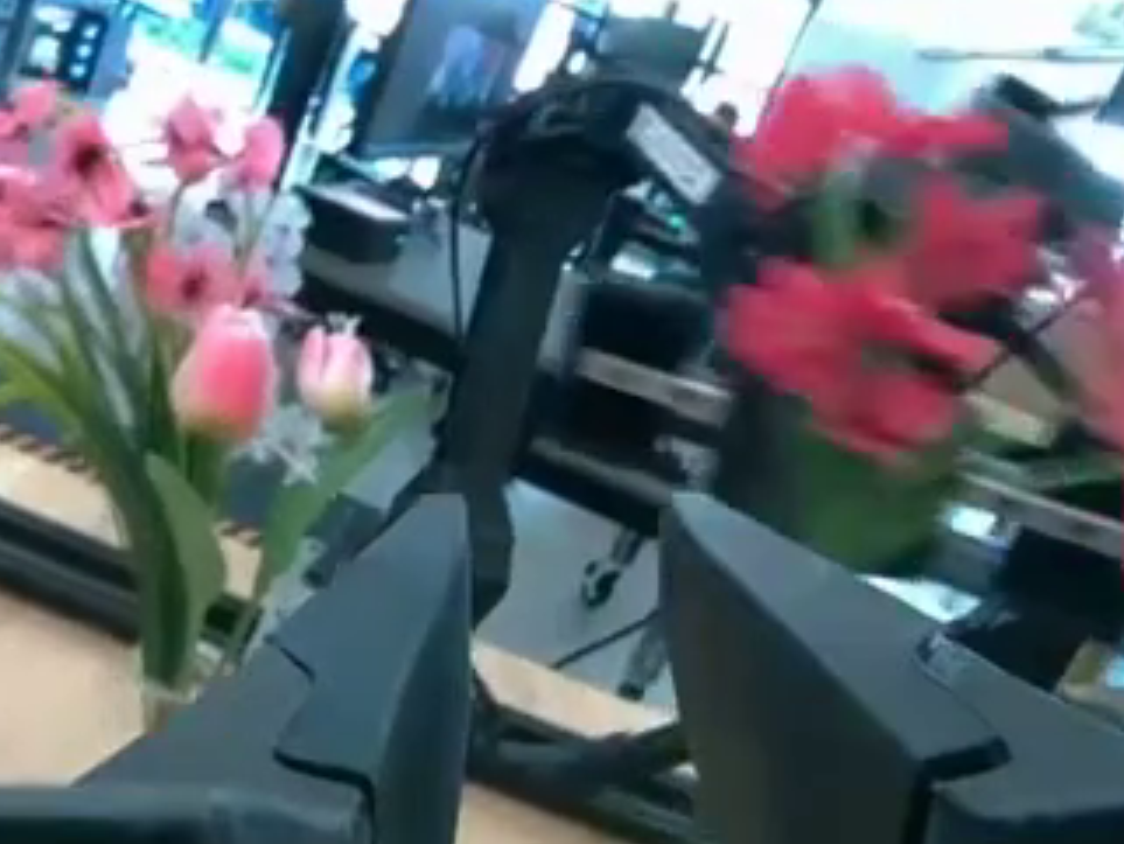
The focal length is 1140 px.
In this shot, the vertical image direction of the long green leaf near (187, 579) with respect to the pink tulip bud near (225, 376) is down.
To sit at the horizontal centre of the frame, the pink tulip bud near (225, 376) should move right.
